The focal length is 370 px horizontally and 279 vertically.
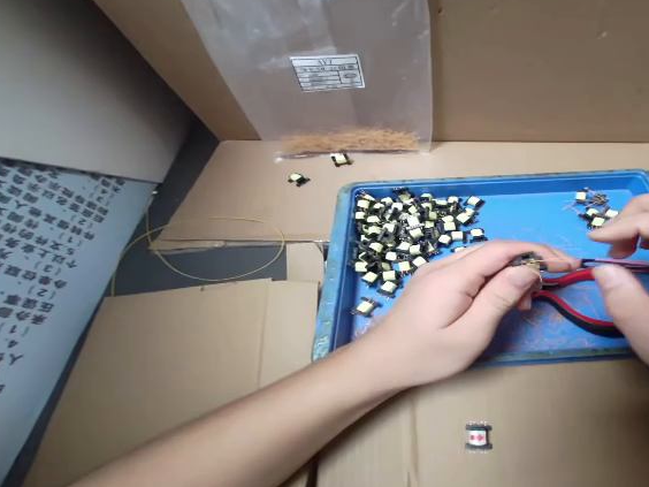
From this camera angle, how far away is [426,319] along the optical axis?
203mm

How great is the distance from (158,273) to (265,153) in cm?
20.6

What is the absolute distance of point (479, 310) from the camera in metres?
0.20

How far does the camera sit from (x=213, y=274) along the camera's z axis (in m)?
0.40

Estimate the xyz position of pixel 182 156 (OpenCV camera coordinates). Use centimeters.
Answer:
(-15.9, -14.1, 53.3)

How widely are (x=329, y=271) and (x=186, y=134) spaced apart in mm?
359

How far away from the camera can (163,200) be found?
49.3cm

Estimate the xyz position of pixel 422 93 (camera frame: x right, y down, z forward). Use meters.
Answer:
(0.094, -0.200, 0.354)

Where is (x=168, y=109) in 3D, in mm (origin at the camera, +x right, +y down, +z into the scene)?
(-171, -213, 525)

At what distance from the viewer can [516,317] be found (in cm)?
27.6

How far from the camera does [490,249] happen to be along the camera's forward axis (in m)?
0.20

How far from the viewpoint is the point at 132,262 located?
1.454ft

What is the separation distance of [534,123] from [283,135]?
0.29m

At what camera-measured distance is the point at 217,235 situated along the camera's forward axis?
0.44m

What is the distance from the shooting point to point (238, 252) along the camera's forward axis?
41.4 cm

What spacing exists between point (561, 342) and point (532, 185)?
20.1 cm
